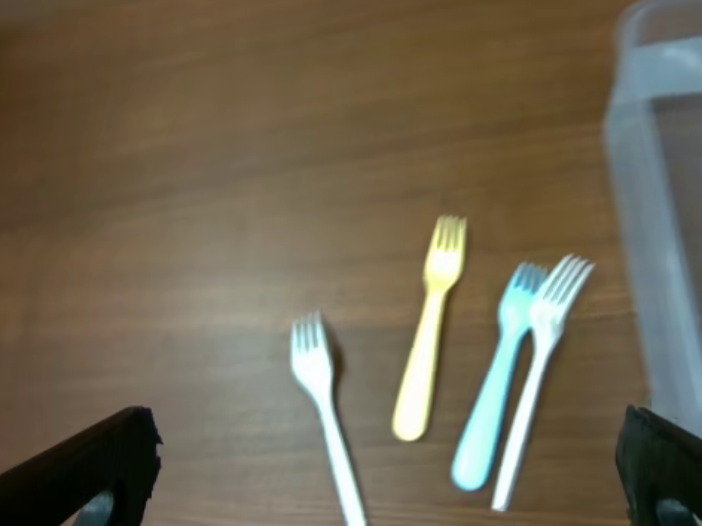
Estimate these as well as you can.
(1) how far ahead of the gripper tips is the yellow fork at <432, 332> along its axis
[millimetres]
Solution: It's 213 millimetres.
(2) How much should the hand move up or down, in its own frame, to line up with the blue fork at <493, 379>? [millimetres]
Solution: For the arm to point straight at the blue fork at <493, 379>, its up/down shift in the gripper's own frame is 145 millimetres down.
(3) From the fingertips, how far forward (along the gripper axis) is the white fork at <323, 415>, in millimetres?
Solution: 186 millimetres ahead.
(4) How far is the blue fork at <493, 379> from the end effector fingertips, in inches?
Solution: That's about 9.7 inches.
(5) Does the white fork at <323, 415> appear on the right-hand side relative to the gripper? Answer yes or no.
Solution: No.
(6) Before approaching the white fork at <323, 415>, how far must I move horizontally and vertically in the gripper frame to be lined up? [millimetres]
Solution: To center the white fork at <323, 415> on the tool axis, the gripper moves 47 millimetres to the left and 176 millimetres down.
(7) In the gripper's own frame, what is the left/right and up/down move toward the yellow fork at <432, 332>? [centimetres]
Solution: It's 3.0 centimetres to the right and 12.4 centimetres down.
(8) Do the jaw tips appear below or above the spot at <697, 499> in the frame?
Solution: The jaw tips appear above the spot at <697, 499> in the frame.
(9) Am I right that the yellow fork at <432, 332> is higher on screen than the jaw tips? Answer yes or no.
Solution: Yes.
